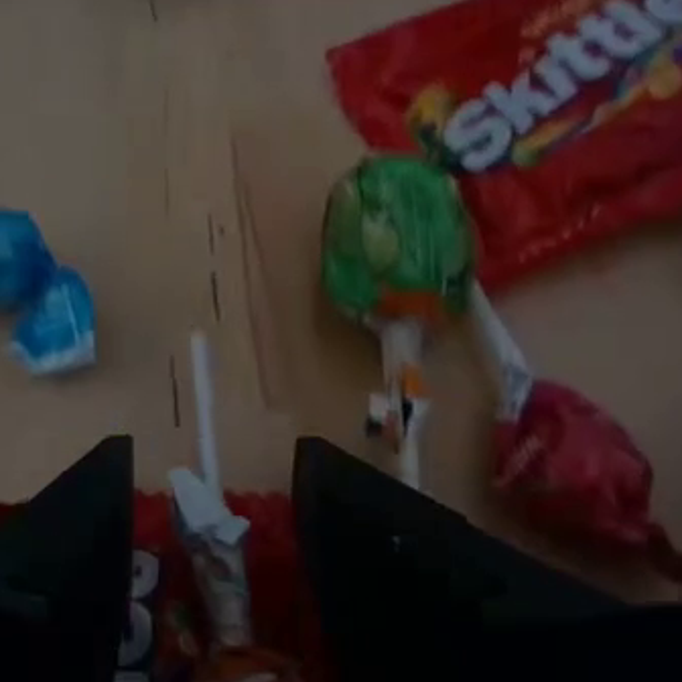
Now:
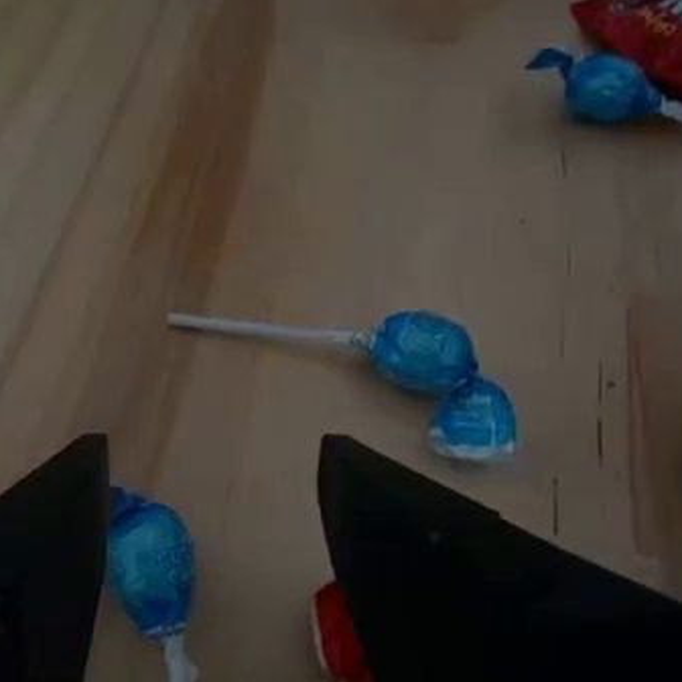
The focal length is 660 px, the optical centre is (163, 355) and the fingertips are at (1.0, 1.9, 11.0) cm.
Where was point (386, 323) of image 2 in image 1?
out of view
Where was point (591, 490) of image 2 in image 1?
[211, 357]
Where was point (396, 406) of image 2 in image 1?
out of view
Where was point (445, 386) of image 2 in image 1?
[11, 291]
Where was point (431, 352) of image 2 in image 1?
out of view
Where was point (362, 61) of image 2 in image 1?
out of view
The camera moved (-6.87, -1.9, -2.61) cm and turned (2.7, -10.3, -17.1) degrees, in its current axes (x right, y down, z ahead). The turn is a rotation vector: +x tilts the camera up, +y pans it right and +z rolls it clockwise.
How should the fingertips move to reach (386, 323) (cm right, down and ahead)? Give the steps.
In image 1: out of view, so can't triangulate
Depth ≈ 16.3 cm
Right of the camera = (x - centre x) · depth / focal length = (386 - 163) · 16.3 / 660 = 5.5 cm
Down from the camera = (y - centre y) · depth / focal length = (323 - 355) · 16.3 / 660 = -0.8 cm
Offset = (right, down, depth) - fingertips = (5.5, -0.8, 16.3) - (1.0, 1.9, 11.0) = (4.5, -2.7, 5.3) cm
Between the fingers? no
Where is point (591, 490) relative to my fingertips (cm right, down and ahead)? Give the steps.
In image 1: (211, 357)
Lens distortion: small
Without the rotation = (211, 357) rotated by (-2.7, 10.3, 17.1) degrees = (324, 421)
Parallax in x = 324 - 591 = -267 px
Pixels from centre = 324 - 163 = 161 px
Depth = (focal length · move right - pixels from centre · move ahead) / parallax = (660 · (-6.87) - 161 · (-2.61)) / (-267) = (-4534.2 - (-420.21)) / (-267) = -4113.99 / (-267) = 15.4 cm
Right of the camera = (x - centre x) · depth / focal length = (591 - 163) · 15.4 / 660 = 10.0 cm
Down from the camera = (y - centre y) · depth / focal length = (490 - 355) · 15.4 / 660 = 3.1 cm
Offset = (right, down, depth) - fingertips = (10.0, 3.1, 15.4) - (1.0, 1.9, 11.0) = (9.0, 1.2, 4.4) cm
Between the fingers? no
